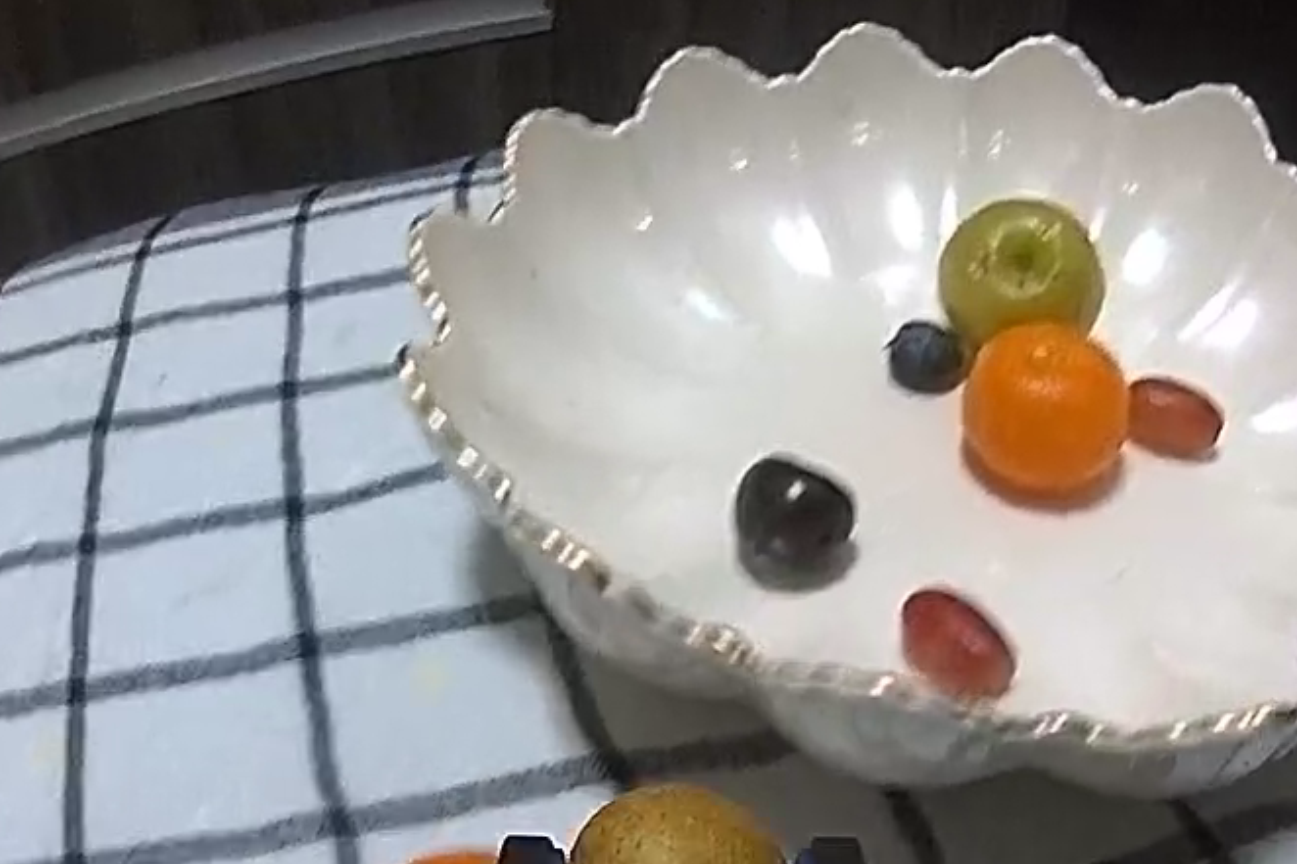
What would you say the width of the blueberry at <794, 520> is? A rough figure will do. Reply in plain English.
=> To fit around the blueberry at <794, 520>, the fingers should spread 28 mm.
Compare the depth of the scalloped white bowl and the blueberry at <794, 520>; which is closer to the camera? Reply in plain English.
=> Comparing the scalloped white bowl and the blueberry at <794, 520>, the smaller distance from the camera belongs to the blueberry.
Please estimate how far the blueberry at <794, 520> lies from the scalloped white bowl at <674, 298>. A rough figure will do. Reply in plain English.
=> From the blueberry at <794, 520> to the scalloped white bowl at <674, 298> it is 108 mm.
